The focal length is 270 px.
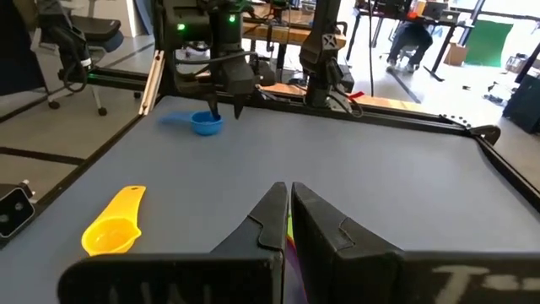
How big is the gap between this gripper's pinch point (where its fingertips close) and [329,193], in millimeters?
338

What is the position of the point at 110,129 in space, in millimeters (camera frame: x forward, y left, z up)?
(2224, 1287, 190)

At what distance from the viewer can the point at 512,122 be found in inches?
117.88

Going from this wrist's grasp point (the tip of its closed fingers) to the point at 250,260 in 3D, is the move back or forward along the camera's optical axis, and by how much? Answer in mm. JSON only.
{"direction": "back", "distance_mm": 73}

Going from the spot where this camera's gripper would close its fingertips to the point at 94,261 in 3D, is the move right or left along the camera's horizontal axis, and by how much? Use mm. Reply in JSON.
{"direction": "left", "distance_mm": 33}

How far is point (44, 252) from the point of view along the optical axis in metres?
0.302

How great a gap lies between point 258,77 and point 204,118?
151 millimetres

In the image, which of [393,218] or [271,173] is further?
[271,173]

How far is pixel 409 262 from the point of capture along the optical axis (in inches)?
1.39

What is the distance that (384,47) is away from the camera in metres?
4.447

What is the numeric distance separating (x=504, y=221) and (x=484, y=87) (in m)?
4.420

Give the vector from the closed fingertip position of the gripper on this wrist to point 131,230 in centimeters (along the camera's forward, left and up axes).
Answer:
(21.5, 17.3, -7.4)

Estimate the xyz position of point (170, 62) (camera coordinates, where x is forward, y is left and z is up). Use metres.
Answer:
(0.622, 0.221, 0.207)

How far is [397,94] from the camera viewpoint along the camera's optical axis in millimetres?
3293

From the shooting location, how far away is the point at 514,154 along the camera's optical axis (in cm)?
233.8

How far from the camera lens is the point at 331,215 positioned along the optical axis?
0.075m

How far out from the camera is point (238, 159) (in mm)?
486

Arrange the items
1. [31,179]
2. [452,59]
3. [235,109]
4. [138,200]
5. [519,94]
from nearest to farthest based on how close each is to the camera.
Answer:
1. [138,200]
2. [235,109]
3. [31,179]
4. [519,94]
5. [452,59]

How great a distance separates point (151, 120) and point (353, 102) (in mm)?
475

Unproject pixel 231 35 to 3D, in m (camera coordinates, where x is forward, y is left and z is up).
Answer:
(0.442, 0.058, 0.190)

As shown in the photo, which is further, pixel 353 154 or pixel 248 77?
pixel 353 154

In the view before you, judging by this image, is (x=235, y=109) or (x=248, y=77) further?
(x=235, y=109)

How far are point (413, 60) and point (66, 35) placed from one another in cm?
459.6

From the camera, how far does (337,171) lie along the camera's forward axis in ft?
1.589

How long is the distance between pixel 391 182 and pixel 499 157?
28.0 centimetres

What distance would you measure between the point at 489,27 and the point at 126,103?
5.173 m

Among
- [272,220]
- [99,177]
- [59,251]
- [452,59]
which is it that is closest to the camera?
[272,220]
